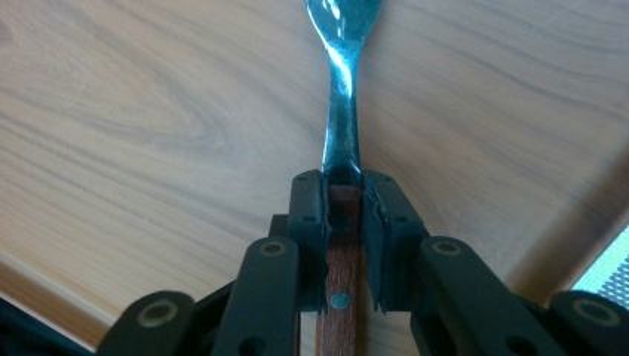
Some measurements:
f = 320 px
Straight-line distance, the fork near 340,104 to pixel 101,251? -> 0.137 metres.
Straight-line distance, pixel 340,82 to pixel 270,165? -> 0.049 metres.
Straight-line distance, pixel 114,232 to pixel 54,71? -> 0.073 metres.
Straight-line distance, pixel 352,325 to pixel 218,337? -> 0.061 metres.
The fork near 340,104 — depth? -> 0.090 metres.
